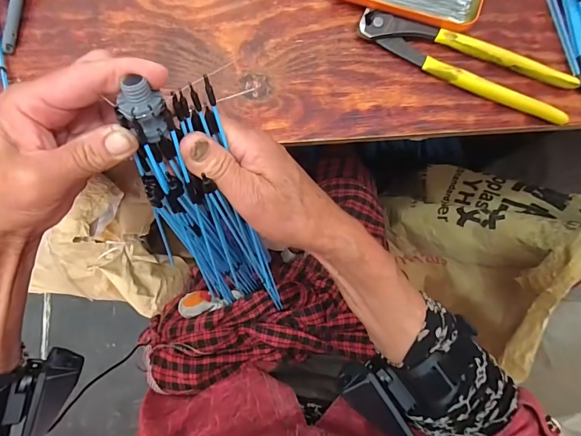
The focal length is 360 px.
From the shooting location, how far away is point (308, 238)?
23.8 centimetres

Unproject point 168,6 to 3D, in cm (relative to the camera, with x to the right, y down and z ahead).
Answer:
(-12.5, -21.6, 34.2)

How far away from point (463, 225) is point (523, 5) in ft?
1.226

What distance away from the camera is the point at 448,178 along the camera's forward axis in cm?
81.2

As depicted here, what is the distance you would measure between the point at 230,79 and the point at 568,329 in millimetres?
615

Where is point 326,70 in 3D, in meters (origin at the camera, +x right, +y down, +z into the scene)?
(0.034, -0.143, 0.333)

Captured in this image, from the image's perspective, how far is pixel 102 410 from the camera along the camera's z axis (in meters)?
1.051

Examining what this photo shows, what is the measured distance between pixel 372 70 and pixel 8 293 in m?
0.347

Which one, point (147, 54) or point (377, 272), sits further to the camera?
point (147, 54)

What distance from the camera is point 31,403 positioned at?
0.279m

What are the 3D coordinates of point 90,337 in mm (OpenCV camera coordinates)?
(-567, 334, 1026)

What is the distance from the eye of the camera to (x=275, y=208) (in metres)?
0.229

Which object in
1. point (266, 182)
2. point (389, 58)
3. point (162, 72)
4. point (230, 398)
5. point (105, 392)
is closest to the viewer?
point (162, 72)

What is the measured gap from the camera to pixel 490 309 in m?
0.714

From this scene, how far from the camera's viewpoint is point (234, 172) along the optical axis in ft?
0.752

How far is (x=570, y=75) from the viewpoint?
320mm

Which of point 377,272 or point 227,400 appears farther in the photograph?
point 227,400

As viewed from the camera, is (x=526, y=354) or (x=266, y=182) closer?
(x=266, y=182)

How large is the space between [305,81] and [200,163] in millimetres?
161

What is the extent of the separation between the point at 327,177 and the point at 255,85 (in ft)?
0.871

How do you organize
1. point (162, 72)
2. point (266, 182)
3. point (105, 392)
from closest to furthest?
point (162, 72) < point (266, 182) < point (105, 392)

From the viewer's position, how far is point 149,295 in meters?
0.769

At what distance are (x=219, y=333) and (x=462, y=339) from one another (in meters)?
0.276
